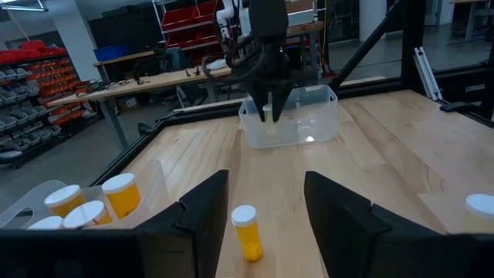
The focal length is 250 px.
### Estimate the camera's range to the orange medicine bottle near column 244, row 220. Give it in centimetres. A rough figure will do.
Around 26 cm.

### how wide the orange medicine bottle near column 244, row 220 is? Give it in centimetres. A rough figure will do.
About 2 cm, judging by the image.

